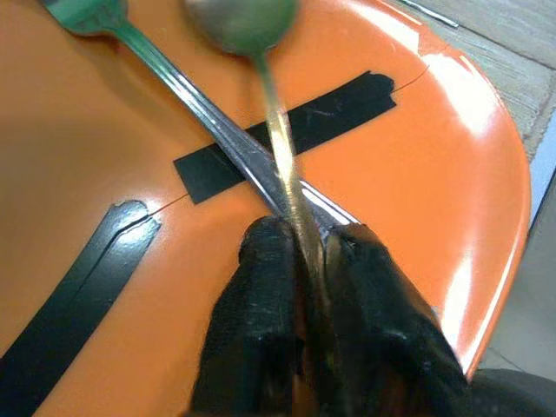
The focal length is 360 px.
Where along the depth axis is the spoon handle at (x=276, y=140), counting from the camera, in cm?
11.9 centimeters.

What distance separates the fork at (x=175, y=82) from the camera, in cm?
11.7 centimeters.

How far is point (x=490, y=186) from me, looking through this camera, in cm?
12.0 centimeters.

